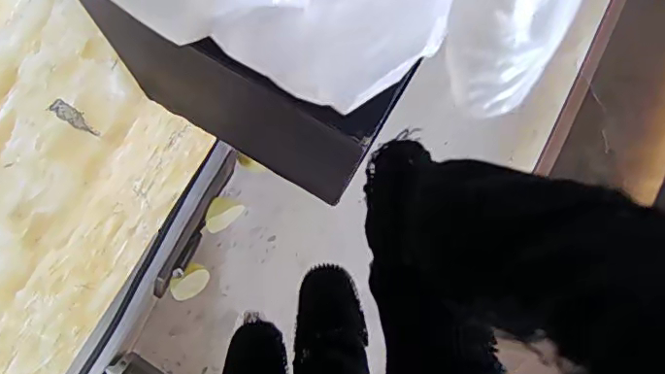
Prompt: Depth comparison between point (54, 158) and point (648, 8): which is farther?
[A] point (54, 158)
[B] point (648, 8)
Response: B

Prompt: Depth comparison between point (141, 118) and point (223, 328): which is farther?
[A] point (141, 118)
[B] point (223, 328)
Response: B

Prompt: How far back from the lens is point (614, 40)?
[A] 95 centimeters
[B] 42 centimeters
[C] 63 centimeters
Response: C

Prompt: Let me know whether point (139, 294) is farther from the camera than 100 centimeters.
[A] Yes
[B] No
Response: B

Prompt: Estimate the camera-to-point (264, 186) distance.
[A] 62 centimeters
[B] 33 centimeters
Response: A

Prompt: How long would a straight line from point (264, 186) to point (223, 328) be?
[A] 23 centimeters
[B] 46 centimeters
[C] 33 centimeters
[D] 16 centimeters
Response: D

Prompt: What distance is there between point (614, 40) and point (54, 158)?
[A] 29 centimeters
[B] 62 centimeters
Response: B

